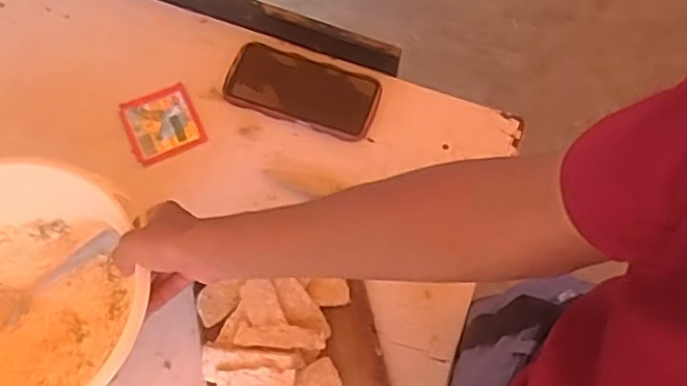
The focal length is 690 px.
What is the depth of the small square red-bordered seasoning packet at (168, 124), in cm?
76.6
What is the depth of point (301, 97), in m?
0.766
